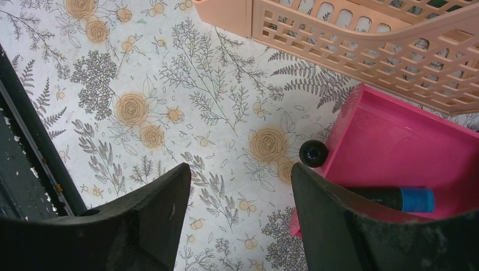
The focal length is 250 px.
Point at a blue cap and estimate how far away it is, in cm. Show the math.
Pixel: (418, 197)
Opposite edges: (403, 200), (434, 200)
Apparent size = 434 − 403 = 31 px
Real size ≈ 3.2 cm
Depth = focal length × real size / apparent size = 250 × 3.2 / 31 = 25.8 cm
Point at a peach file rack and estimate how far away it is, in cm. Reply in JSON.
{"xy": [346, 48], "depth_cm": 23.1}
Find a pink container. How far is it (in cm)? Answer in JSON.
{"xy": [396, 147], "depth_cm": 27.8}
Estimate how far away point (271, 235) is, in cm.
29.1
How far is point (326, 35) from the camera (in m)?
0.262
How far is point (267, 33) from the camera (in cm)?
27.1
